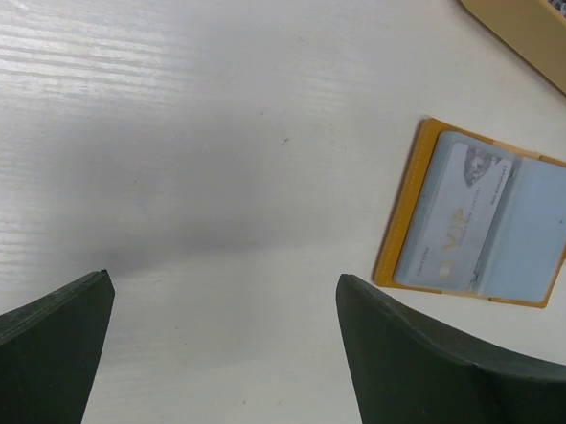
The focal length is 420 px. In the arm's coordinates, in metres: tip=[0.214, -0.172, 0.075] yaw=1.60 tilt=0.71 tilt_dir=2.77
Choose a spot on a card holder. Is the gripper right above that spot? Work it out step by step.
Card holder: pixel (482, 238)
Where the gripper would land: (187, 234)
Offset right in the image ≈ 0.190 m
Offset up in the image ≈ -0.015 m
Image right, in the arm's axes = (cos(yaw), sin(yaw)) = (cos(1.60), sin(1.60)) = (-0.029, 1.000)
Image up, in the arm's axes = (-sin(yaw), cos(yaw)) = (-1.000, -0.029)
Move = offset right × image right + offset up × image up = 0.190 × (-0.029, 1.000) + (-0.015) × (-1.000, -0.029) = (0.009, 0.190) m
New position = tip + move = (0.214, -0.172) + (0.009, 0.190) = (0.223, 0.018) m
Length of the move = √(0.009² + 0.190²) = 0.190 m
Lined up (within 0.02 m)? 0.190 ≥ 0.02, so no
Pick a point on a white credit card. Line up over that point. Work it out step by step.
White credit card: pixel (442, 254)
Where the gripper would land: (187, 234)
Offset right in the image ≈ 0.158 m
Offset up in the image ≈ -0.023 m
Image right, in the arm's axes = (cos(yaw), sin(yaw)) = (cos(1.60), sin(1.60)) = (-0.029, 1.000)
Image up, in the arm's axes = (-sin(yaw), cos(yaw)) = (-1.000, -0.029)
Move = offset right × image right + offset up × image up = 0.158 × (-0.029, 1.000) + (-0.023) × (-1.000, -0.029) = (0.018, 0.159) m
New position = tip + move = (0.214, -0.172) + (0.018, 0.159) = (0.232, -0.013) m
Length of the move = √(0.018² + 0.159²) = 0.160 m
Lined up already (within 0.02 m)? 0.160 ≥ 0.02, so no
